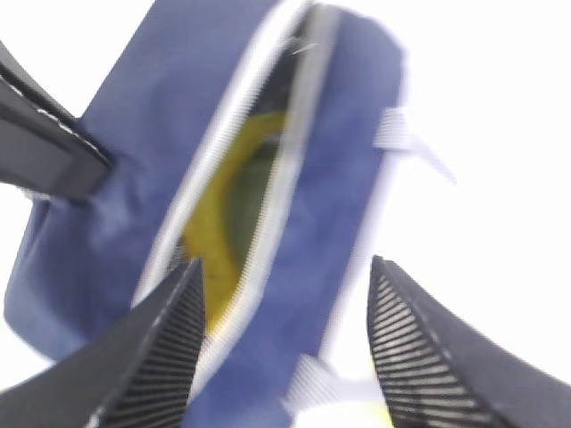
(1) What is the distance between the surface at (407,294) and the surface at (485,292), measured point to point?
Solution: 24.5 cm
(2) What is the distance between the surface at (512,310) and the surface at (411,315), measured point to point?
Solution: 25.7 cm
(3) What is the distance between the surface at (118,41) and the surface at (406,216), measured point to point?
Solution: 30.3 cm
